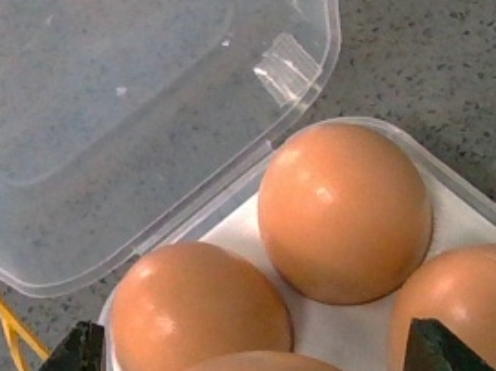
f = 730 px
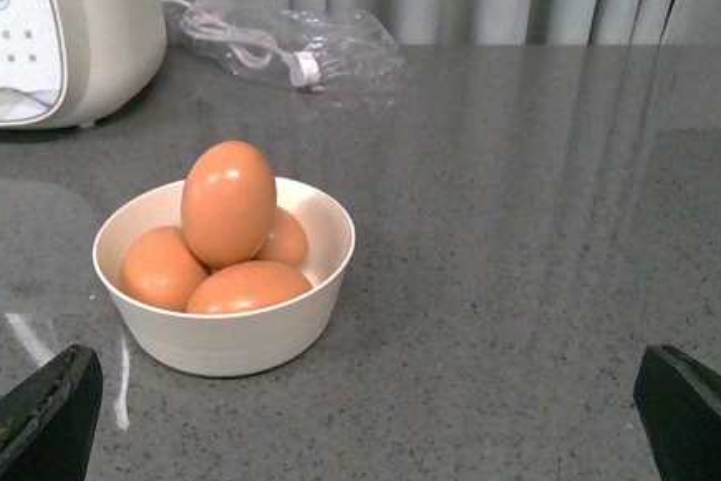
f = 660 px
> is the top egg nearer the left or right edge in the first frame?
Right
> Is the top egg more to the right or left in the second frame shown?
Left
